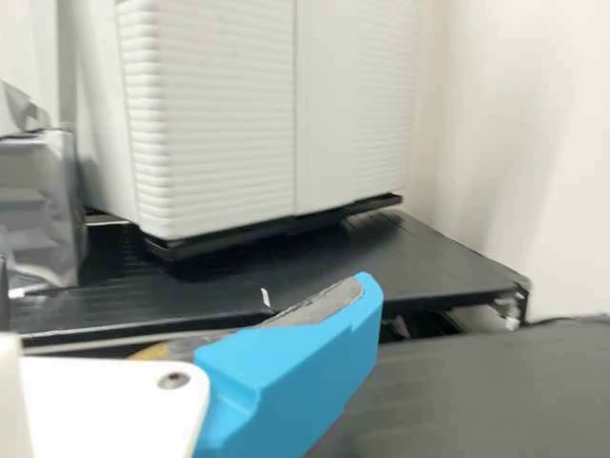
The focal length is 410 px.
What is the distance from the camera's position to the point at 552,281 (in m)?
0.38

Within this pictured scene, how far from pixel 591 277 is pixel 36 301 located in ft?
1.42

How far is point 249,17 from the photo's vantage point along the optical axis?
31.0cm

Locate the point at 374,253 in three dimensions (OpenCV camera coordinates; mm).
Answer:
(62, 23, 396)

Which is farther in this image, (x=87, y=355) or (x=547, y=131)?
(x=547, y=131)

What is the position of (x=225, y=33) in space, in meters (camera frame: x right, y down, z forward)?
(-0.060, -0.140, 0.300)

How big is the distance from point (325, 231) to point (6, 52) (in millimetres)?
372

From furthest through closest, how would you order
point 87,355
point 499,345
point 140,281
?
point 140,281 → point 87,355 → point 499,345

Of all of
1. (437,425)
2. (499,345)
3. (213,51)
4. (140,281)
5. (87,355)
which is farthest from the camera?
(140,281)

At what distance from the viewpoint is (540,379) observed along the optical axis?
0.680 feet

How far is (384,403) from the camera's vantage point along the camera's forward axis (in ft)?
0.63

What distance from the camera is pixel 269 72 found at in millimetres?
333

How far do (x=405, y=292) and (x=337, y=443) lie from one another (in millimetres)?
161

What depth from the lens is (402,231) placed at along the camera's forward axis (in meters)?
0.47

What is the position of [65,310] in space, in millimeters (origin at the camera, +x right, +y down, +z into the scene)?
(-169, 57, 292)

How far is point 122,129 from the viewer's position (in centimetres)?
32.0

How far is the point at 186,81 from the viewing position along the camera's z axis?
0.957 ft

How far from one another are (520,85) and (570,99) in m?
0.06

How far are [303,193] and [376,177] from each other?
0.386 feet

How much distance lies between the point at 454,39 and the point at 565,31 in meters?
0.15

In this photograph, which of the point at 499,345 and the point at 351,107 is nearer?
the point at 499,345

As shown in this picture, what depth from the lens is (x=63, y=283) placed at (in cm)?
32.6

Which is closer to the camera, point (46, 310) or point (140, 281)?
point (46, 310)
